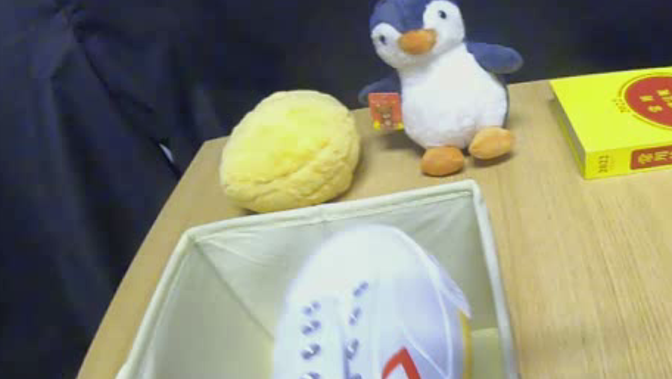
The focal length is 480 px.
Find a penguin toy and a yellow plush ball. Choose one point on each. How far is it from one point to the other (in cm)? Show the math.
Penguin toy: at (441, 78), depth ≈ 50.4 cm
Yellow plush ball: at (291, 148), depth ≈ 49.0 cm
Difference across the image ≈ 18.1 cm
Depth difference = 50.4 − 49.0 = 1.4 cm
Total distance = √(difference across the image² + depth difference²) = √(18.1² + 1.4²) = 18.2 cm
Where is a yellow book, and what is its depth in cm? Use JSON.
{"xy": [671, 118], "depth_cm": 47.7}
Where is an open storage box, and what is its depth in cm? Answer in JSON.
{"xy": [156, 360], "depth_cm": 22.9}
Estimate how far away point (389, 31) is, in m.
0.47
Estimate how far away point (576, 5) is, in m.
0.66
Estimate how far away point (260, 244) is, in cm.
30.2
